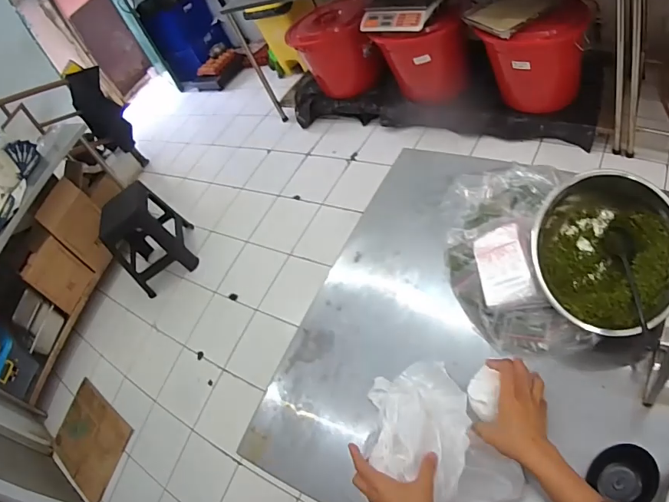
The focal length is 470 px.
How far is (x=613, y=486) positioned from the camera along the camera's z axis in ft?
1.53

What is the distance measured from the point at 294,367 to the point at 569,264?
1.558ft

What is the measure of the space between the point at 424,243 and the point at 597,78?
175.5cm

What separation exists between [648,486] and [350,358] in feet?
1.57

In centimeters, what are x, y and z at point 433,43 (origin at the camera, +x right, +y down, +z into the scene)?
(39.9, -92.3, 191.1)

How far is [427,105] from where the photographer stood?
2.21 metres

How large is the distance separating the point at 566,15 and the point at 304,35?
133.4 centimetres

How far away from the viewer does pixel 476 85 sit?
198.0 cm

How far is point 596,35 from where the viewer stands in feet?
6.69

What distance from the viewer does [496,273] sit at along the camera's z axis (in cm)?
65.9

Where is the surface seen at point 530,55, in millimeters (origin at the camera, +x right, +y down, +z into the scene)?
(738, -792, 1636)

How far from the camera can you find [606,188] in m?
0.65

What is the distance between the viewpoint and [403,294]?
770 millimetres

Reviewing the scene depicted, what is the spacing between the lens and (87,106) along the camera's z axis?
2815mm

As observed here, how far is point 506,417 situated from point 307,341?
387 mm

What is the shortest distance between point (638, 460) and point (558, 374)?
0.592 ft

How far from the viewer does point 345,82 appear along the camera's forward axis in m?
2.40

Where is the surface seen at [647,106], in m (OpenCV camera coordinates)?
(1.449, -0.724, 1.809)
